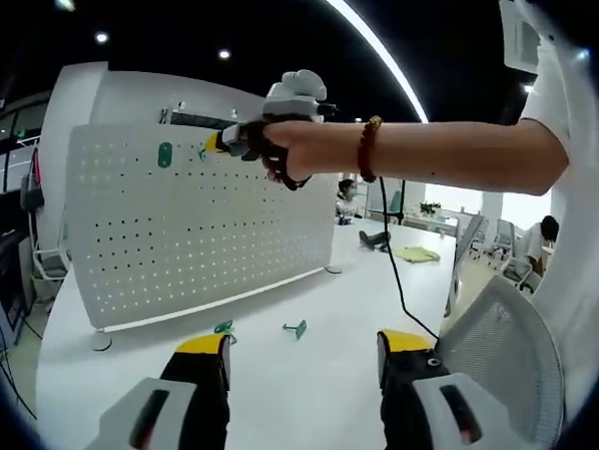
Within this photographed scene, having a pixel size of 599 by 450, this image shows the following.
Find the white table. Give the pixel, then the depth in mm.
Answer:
(305, 391), 227 mm

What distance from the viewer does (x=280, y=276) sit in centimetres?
56.7

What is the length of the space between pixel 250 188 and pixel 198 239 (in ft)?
0.510

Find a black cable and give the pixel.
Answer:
[397, 276]

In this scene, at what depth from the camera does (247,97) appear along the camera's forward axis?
2.811 meters

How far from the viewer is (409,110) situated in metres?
3.528

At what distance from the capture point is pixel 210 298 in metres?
0.416

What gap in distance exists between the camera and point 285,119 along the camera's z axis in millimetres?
232

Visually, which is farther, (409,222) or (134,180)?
(409,222)

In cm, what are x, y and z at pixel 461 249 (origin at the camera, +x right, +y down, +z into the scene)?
(87.8, 11.8, 89.9)

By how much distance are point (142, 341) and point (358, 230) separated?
4.767 feet

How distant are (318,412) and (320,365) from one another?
0.094 m

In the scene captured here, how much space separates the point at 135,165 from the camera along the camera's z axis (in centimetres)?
26.6

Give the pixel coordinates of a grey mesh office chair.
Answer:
[510, 342]

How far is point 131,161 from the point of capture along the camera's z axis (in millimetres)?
258

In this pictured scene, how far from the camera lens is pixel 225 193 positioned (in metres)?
0.408

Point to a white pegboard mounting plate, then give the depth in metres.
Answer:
[198,227], 0.376 metres

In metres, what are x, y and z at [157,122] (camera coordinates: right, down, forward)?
(-1.743, -1.288, 1.962)

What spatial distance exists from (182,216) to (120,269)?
0.513ft

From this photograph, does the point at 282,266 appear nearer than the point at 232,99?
Yes

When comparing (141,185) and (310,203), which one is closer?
(141,185)
